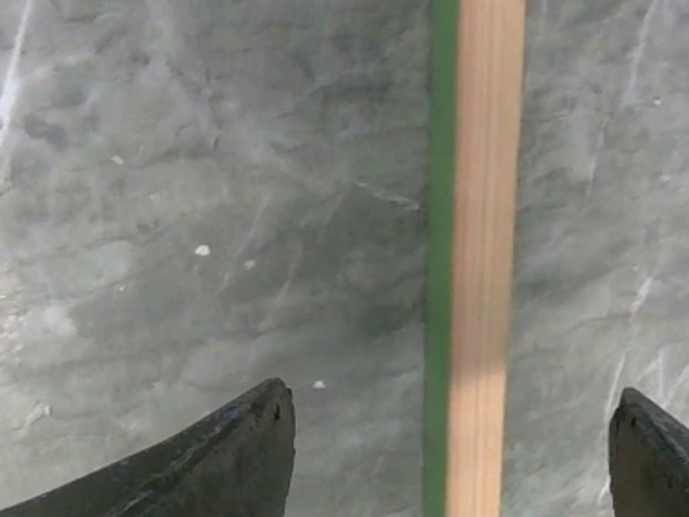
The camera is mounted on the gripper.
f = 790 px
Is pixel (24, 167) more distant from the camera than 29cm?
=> Nope
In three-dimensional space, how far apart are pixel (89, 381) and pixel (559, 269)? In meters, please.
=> 0.119m
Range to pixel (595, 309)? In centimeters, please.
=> 21.2cm
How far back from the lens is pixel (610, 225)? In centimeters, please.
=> 20.6cm
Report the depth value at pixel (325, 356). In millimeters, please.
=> 200mm
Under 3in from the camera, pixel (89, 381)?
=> Nope
